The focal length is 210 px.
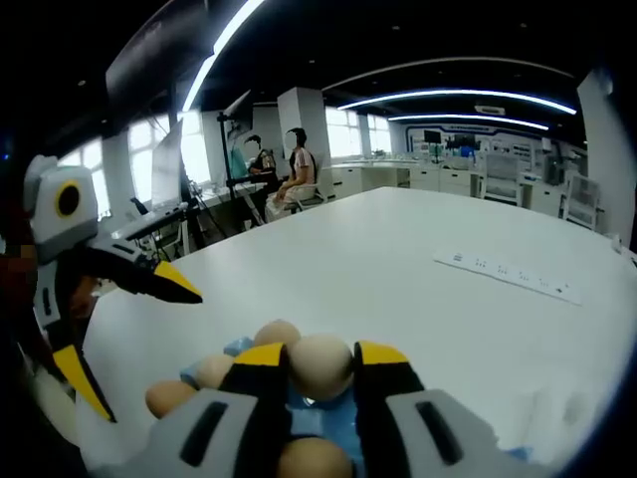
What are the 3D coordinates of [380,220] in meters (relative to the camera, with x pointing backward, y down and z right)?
(-0.507, -0.064, 0.149)

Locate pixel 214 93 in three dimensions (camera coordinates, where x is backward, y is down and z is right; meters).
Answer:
(-2.959, -3.088, -2.150)

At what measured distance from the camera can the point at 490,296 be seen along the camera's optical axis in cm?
20.0

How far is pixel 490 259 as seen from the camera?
0.893ft

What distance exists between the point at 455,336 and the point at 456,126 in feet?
22.942

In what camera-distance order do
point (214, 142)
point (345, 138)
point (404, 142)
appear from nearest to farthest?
1. point (214, 142)
2. point (345, 138)
3. point (404, 142)

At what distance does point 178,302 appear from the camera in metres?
0.136

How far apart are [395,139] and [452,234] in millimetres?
6664

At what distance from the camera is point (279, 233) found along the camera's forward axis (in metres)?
0.512

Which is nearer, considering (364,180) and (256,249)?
(256,249)

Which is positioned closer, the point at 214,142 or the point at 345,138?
the point at 214,142

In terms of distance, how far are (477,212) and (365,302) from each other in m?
0.510

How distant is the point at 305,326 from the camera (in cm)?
21.9

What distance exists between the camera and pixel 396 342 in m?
0.179

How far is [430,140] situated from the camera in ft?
14.120

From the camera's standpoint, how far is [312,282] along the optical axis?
0.299 m

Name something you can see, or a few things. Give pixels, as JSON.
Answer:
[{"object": "egg tray", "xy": [239, 349]}]

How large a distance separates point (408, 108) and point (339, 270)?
6769 millimetres
